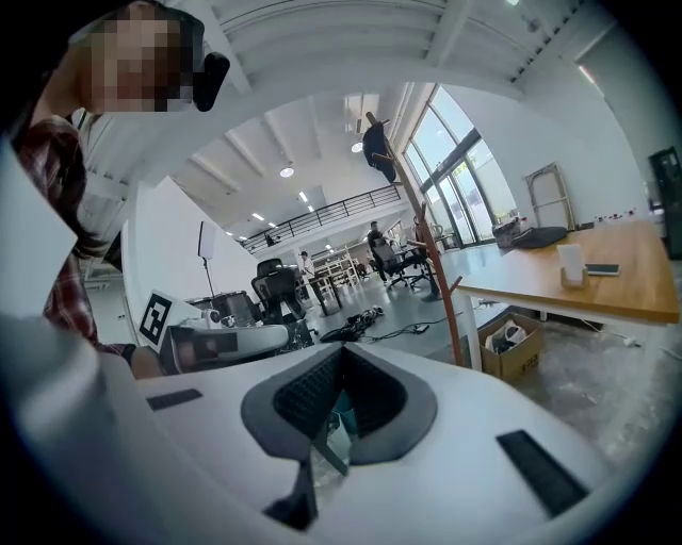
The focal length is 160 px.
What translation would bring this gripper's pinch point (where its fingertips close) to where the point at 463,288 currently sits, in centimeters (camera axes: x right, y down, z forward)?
(69.4, 7.0, 69.4)

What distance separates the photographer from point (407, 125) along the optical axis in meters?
4.258

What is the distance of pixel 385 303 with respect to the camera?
2590 mm

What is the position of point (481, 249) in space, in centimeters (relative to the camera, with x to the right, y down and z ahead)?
(374.5, -49.4, 359.2)

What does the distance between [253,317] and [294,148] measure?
607.0 cm

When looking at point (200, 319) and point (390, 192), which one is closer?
point (200, 319)

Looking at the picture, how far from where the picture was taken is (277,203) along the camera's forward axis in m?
6.599

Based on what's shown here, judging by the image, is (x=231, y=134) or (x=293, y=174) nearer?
(x=231, y=134)

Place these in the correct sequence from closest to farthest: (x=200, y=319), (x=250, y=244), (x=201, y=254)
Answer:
(x=200, y=319), (x=201, y=254), (x=250, y=244)

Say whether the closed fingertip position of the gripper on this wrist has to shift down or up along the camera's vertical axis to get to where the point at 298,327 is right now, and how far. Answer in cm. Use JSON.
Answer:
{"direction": "down", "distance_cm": 28.8}

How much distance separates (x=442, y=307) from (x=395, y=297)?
110.5 cm

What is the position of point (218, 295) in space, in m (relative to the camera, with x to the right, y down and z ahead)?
(-2.010, 0.448, 2.201)

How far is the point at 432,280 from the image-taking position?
6.638ft

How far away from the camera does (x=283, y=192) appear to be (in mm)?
6347

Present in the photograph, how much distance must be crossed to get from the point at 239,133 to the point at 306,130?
238.5cm

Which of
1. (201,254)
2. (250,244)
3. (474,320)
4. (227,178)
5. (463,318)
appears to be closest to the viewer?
(474,320)

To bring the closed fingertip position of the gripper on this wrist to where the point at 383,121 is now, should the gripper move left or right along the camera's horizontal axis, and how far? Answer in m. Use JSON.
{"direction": "right", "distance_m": 0.198}

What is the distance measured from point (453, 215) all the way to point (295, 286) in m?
5.443

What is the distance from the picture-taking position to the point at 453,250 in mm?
5246

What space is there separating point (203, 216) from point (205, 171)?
3650mm

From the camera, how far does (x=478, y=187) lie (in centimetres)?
320.8

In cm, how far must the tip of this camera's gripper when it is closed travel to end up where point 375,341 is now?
159.1

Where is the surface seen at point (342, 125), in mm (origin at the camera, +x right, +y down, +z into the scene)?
(-36, -5114, 4646)

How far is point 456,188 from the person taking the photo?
4.019 m

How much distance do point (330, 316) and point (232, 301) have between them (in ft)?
5.888

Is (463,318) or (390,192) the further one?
(390,192)

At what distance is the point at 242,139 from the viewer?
429.6 cm
